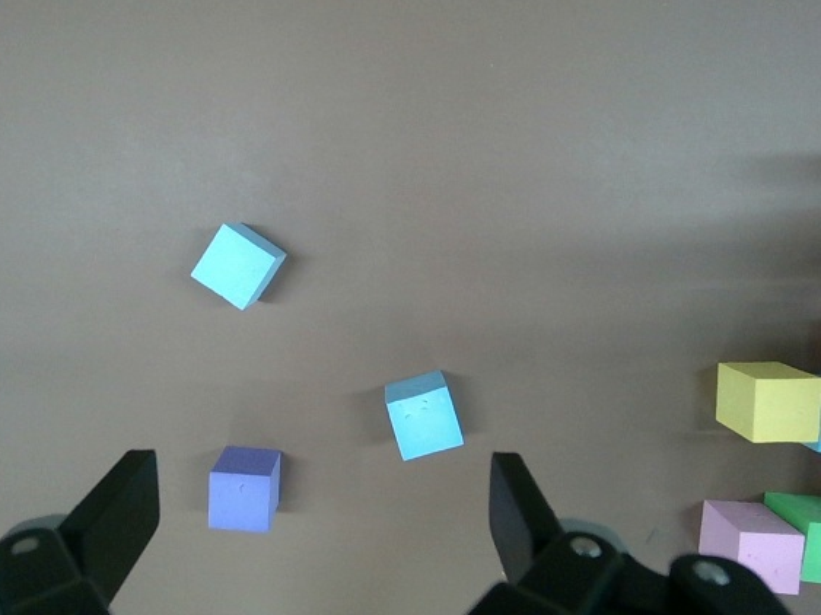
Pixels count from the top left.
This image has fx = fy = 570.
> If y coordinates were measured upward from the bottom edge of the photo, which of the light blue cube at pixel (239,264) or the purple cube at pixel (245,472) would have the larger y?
the light blue cube
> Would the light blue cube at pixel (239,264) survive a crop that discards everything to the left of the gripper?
no
